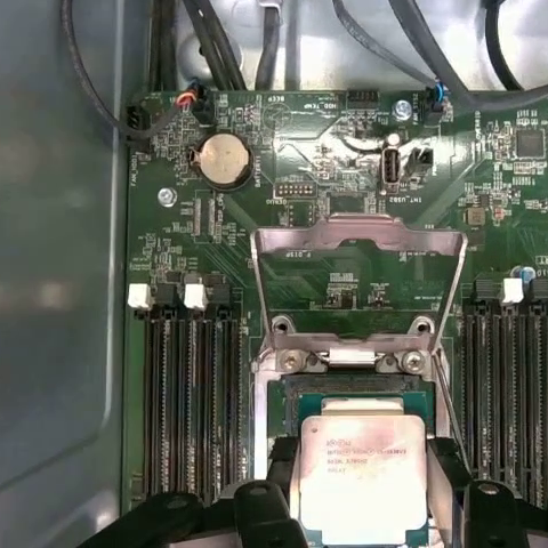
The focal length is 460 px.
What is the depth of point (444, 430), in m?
0.18
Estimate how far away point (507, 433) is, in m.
0.17
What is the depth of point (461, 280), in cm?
18.0
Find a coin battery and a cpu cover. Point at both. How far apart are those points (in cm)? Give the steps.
Coin battery: at (226, 158), depth ≈ 17.8 cm
Cpu cover: at (359, 228), depth ≈ 12.3 cm
Offset across the image ≈ 6.0 cm
Depth offset = 17.8 - 12.3 = 5.5 cm
Total distance = √(offset across the image² + depth offset²) = √(6.0² + 5.5²) = 8.1 cm
